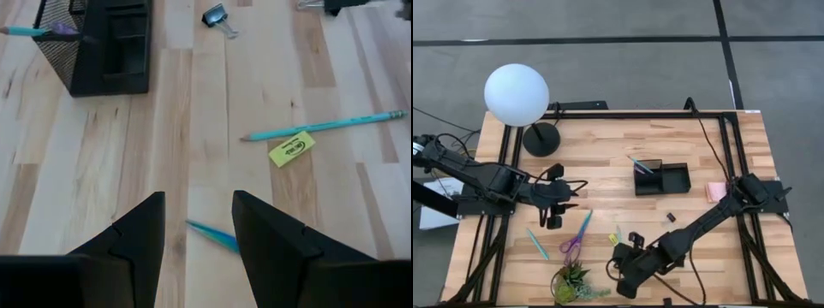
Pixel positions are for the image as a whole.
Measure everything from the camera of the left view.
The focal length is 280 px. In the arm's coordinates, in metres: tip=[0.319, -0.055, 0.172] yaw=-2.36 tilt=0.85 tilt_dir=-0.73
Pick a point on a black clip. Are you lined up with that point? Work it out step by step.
Black clip: at (216, 16)
Where the gripper would land if it went straight down: (199, 266)
Offset right in the image ~ 0.039 m
Offset up in the image ~ 0.333 m
Image right, in the arm's axes = (cos(yaw), sin(yaw)) = (cos(-2.36), sin(-2.36)) = (-0.710, -0.704)
Image up, in the arm's axes = (-sin(yaw), cos(yaw)) = (0.704, -0.710)
Move = offset right * image right + offset up * image up = 0.039 * (-0.710, -0.704) + 0.333 * (0.704, -0.710) = (0.207, -0.264) m
Goal = tip + move = (0.319, -0.055) + (0.207, -0.264) = (0.526, -0.319) m
Length of the move = sqrt(0.207**2 + (-0.264)**2) = 0.335 m
Lined up (within 0.02 m)? 0.335 >= 0.02, so no
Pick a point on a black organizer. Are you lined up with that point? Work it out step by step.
Black organizer: at (106, 43)
Where the gripper would land if it went straight down: (199, 266)
Offset right in the image ~ -0.106 m
Offset up in the image ~ 0.258 m
Image right, in the arm's axes = (cos(yaw), sin(yaw)) = (cos(-2.36), sin(-2.36)) = (-0.710, -0.704)
Image up, in the arm's axes = (-sin(yaw), cos(yaw)) = (0.704, -0.710)
Move = offset right * image right + offset up * image up = -0.106 * (-0.710, -0.704) + 0.258 * (0.704, -0.710) = (0.257, -0.109) m
Goal = tip + move = (0.319, -0.055) + (0.257, -0.109) = (0.576, -0.164) m
Length of the move = sqrt(0.257**2 + (-0.109)**2) = 0.279 m
Lined up (within 0.02 m)? 0.279 >= 0.02, so no
